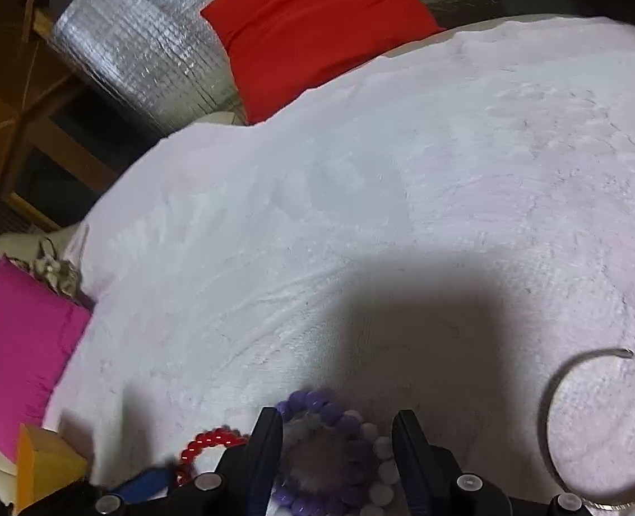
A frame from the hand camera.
**Question:** The spot at column 546, row 381 or the spot at column 428, row 512: which one is nearer the camera?
**Answer:** the spot at column 428, row 512

**Question:** How far back from the lens is the spot at column 555, row 305?
**Answer:** 4.6 in

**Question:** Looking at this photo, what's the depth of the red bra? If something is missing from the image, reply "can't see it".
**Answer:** can't see it

**Question:** Where in the image can you see the white beads? If something is missing from the image, reply "can't see it".
**Answer:** column 386, row 468

